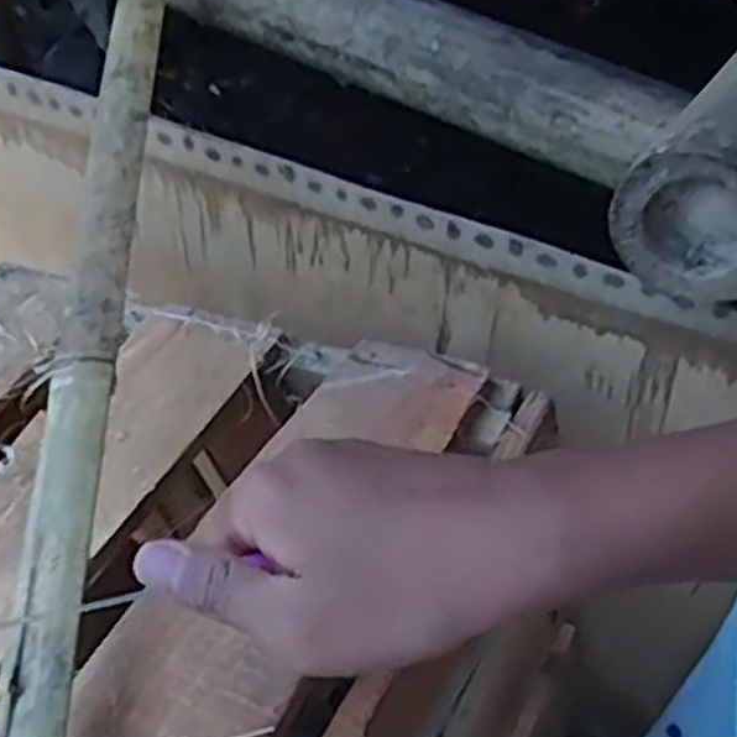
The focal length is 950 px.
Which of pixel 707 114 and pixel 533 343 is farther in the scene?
pixel 533 343

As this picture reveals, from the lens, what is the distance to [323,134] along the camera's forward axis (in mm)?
1213

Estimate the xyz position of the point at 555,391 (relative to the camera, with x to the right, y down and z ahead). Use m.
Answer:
(0.110, 0.014, 0.555)

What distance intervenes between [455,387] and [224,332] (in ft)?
0.46

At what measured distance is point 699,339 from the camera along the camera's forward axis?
48.4cm

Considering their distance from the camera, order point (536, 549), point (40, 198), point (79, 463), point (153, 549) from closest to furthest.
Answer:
point (536, 549) → point (153, 549) → point (79, 463) → point (40, 198)

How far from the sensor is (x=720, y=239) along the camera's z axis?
42.8 cm

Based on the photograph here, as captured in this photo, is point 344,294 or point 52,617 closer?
point 52,617

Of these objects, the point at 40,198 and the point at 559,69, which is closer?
the point at 559,69

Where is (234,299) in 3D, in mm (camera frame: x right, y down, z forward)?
(-91, -46, 662)

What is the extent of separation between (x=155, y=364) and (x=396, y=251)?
15.2 centimetres

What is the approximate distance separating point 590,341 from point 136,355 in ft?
0.82

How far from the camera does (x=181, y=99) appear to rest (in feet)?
4.27

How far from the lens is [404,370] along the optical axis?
0.48m

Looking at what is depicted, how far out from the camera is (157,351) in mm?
535

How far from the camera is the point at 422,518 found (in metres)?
0.29

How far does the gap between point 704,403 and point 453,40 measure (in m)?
0.27

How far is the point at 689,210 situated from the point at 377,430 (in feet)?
0.58

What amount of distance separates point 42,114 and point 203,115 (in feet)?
2.03

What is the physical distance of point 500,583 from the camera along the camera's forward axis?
0.28m

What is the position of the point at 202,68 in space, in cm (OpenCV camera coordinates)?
(-21.6, -39.1, 129.9)

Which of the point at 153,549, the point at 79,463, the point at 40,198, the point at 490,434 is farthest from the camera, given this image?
the point at 40,198

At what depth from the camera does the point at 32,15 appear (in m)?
1.36
